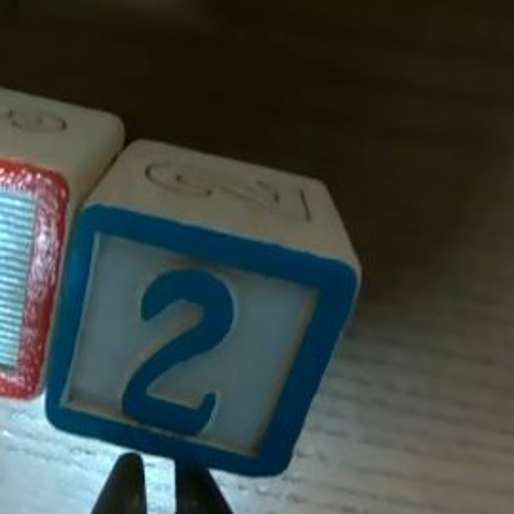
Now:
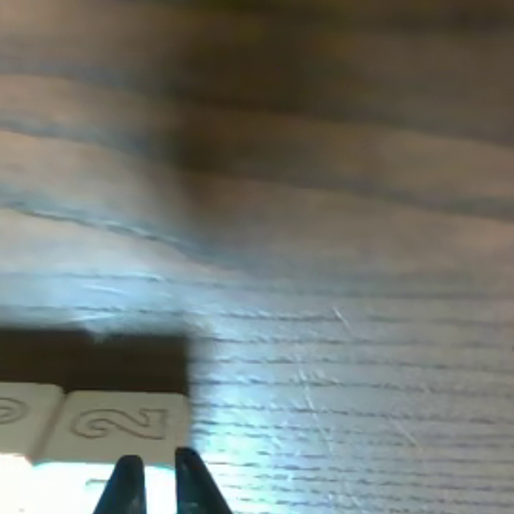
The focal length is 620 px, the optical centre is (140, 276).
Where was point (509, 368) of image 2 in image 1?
out of view
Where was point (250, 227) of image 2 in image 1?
out of view
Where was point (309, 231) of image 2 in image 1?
out of view
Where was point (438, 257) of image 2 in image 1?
out of view
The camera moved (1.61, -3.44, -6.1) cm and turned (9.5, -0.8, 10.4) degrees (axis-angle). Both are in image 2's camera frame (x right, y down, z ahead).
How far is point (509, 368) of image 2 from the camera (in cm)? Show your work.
Match in image 1: out of view, so can't triangulate
Estimated depth: about 13.6 cm
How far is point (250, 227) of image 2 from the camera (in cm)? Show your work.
Match in image 1: out of view, so can't triangulate
Estimated depth: about 13.4 cm
